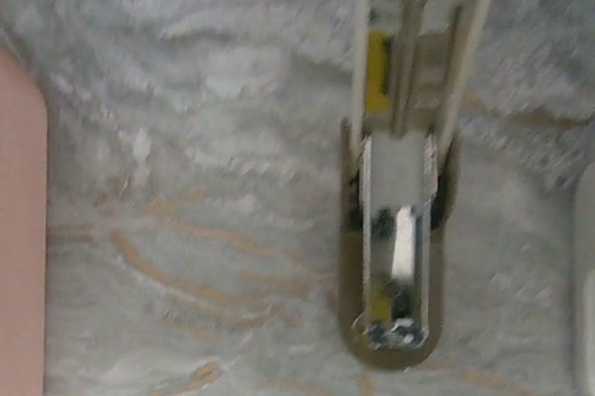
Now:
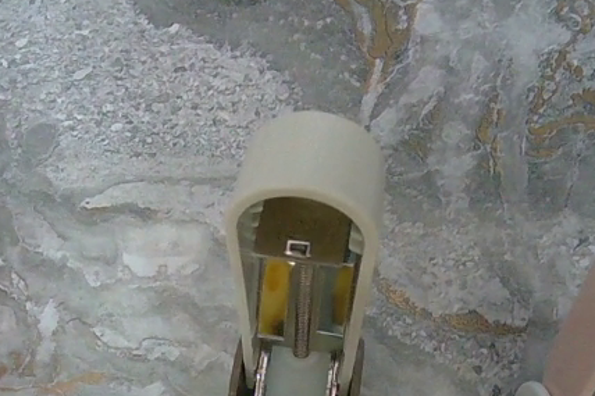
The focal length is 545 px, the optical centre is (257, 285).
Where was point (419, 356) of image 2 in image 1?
[489, 154]
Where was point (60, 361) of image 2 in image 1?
[156, 184]
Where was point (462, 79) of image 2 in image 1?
out of view
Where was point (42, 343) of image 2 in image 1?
[137, 169]
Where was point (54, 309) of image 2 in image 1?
[146, 136]
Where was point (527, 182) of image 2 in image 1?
out of view
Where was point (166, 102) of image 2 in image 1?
out of view
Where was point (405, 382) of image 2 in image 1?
[477, 178]
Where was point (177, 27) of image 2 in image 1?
out of view
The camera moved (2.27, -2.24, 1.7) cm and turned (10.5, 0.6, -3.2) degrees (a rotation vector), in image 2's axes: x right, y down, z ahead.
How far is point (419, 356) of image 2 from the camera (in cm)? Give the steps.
Same point in image 1: (489, 154)
Lens distortion: small
Without the rotation = (489, 154) rotated by (-10.5, -0.6, 3.2) degrees = (481, 269)
Disparity in y = 269 - 356 = -87 px
Pixels from centre = 269 - 285 = -16 px
Depth = (focal length * move down - pixels from centre * move ahead) / disparity = (545 * (-2.24) - (-16) * 1.7) / (-87) = (-1220.8 - (-27.2)) / (-87) = -1193.6 / (-87) = 13.7 cm
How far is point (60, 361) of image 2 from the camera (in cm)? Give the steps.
Same point in image 1: (156, 184)
Lens distortion: small
Without the rotation = (156, 184) rotated by (-10.5, -0.6, 3.2) degrees = (155, 279)
Disparity in x = 155 - 60 = 95 px
Pixels from centre = 155 - 257 = -102 px
Depth = (focal length * move right - pixels from centre * move ahead) / disparity = (545 * 2.27 - (-102) * 1.7) / 95 = (1237.15 - (-173.4)) / 95 = 1410.55 / 95 = 14.8 cm
